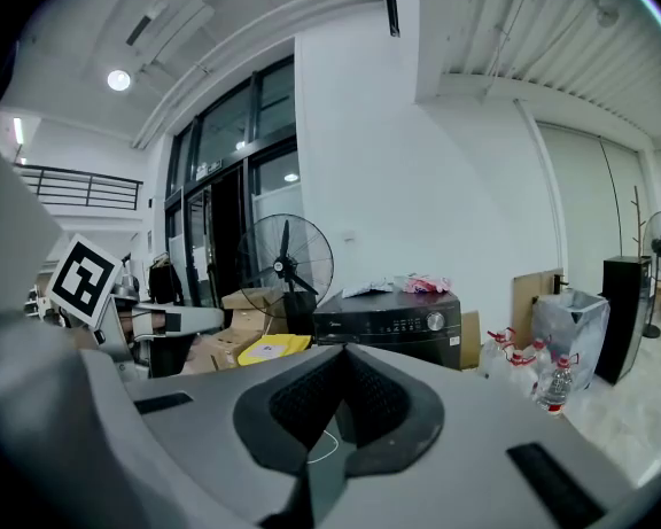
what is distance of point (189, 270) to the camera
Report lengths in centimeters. The depth is 258.1 centimeters.
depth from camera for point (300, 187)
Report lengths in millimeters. 1820 millimeters.
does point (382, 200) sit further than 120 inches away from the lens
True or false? False.
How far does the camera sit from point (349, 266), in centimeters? The depth is 138.8 centimeters.
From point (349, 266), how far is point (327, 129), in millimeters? I get 1267 millimeters.
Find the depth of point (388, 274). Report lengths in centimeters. I'd estimate 128.4 centimeters.
